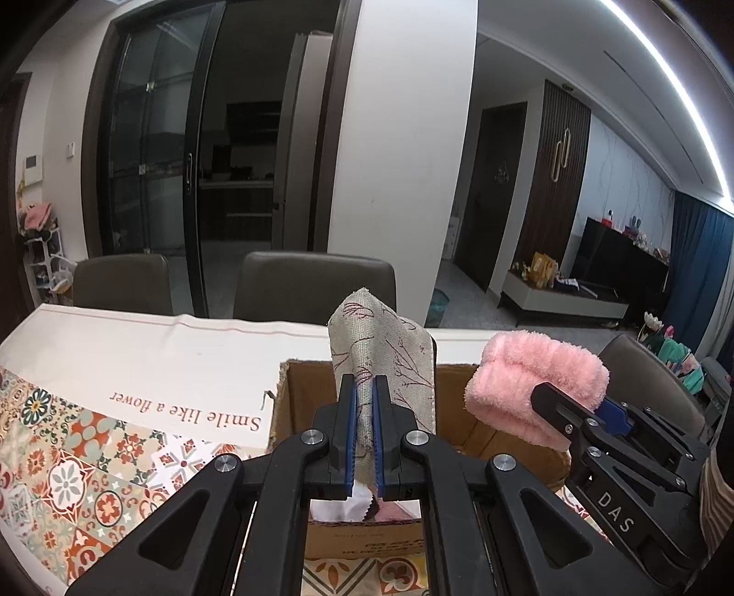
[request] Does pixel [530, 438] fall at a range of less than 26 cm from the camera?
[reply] Yep
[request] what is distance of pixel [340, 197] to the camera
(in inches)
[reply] The depth is 48.3 in.
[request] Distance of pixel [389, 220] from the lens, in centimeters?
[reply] 131.1 cm, roughly.
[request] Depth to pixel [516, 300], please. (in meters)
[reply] I'd say 2.222 m.
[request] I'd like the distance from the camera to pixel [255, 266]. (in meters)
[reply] That's 0.601 m.
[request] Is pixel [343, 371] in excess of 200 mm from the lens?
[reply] Nope
